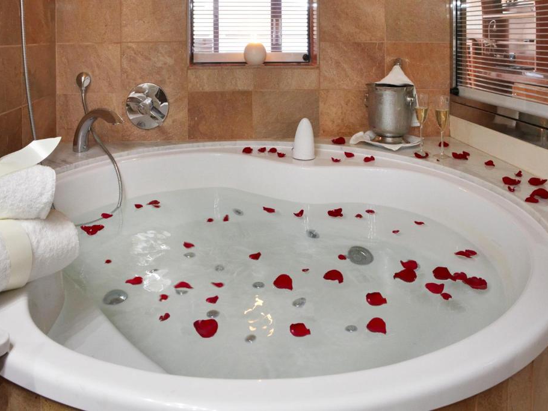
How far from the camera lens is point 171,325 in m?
1.44

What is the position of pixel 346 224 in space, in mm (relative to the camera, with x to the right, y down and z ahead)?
(254, 67, 2158)

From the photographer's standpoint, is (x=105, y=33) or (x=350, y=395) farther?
(x=105, y=33)

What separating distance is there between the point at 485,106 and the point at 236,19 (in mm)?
1304

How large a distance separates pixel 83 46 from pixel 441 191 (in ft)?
5.86

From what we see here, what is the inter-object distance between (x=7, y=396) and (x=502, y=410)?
781 mm

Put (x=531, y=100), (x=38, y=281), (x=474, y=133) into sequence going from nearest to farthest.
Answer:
1. (x=38, y=281)
2. (x=531, y=100)
3. (x=474, y=133)

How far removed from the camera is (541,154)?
7.39ft

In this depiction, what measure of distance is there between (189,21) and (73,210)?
1297mm

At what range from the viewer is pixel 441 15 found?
305 cm

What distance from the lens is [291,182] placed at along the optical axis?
2513 mm

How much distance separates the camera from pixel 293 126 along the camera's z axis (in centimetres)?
308

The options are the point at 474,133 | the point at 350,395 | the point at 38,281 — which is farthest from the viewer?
the point at 474,133

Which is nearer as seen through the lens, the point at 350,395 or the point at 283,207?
the point at 350,395

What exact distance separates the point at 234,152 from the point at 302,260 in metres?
0.99

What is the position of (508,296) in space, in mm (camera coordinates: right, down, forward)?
(579, 224, 1531)

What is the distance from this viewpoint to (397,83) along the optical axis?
2.90 metres

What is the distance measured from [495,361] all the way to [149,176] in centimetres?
188

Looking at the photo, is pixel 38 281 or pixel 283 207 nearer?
pixel 38 281

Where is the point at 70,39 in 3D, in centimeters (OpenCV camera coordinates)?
(-96, -78, 289)

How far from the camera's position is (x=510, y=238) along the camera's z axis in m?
1.74

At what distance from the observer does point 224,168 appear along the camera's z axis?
2.66 metres

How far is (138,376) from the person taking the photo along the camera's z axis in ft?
2.89
